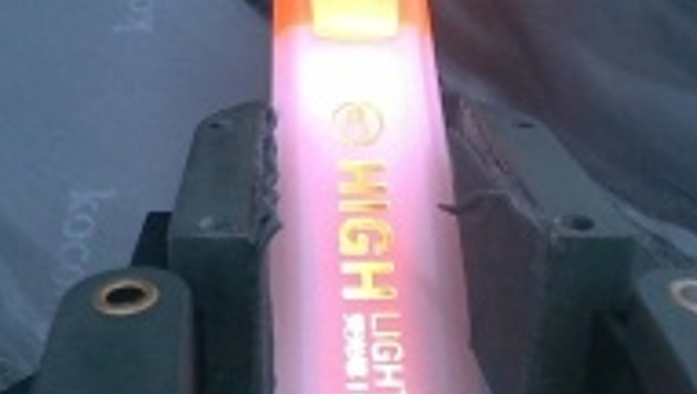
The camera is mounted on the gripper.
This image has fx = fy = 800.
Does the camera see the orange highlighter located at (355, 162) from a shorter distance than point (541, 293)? no
